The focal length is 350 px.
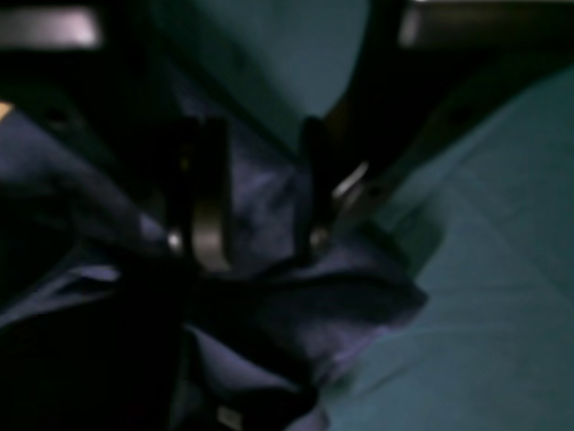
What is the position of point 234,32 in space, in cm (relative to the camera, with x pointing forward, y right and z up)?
(18.7, -2.8, 9.8)

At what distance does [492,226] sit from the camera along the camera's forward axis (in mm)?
208

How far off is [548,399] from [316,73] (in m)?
0.23

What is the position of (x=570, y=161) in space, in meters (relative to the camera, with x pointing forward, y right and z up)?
(0.202, 0.145, 0.028)

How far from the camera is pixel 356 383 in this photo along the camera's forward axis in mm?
224

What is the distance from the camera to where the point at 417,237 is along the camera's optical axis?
0.683 feet

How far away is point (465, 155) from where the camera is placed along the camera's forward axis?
0.657 ft

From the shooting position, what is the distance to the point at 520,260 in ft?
0.69

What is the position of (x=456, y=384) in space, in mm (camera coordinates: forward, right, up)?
(224, 96, -97)

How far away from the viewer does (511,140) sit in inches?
7.86

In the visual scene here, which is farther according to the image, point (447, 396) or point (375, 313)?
point (447, 396)

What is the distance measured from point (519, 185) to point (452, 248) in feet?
0.15

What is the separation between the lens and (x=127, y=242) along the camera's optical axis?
0.18 meters

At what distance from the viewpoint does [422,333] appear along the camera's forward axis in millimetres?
219

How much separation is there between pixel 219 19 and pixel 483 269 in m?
0.20

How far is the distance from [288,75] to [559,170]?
0.488ft

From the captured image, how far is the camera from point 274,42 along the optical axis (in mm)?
188

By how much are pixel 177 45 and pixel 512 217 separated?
0.664 feet

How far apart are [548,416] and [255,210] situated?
0.21 metres
